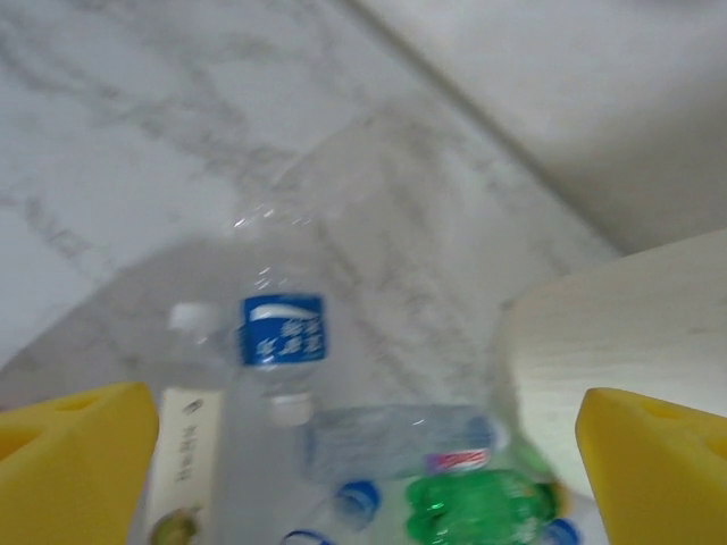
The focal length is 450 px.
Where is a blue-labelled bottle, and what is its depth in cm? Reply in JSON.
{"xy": [282, 332], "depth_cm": 29.1}
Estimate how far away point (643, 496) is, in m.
0.073
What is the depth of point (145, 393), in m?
0.092
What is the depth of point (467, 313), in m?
0.445
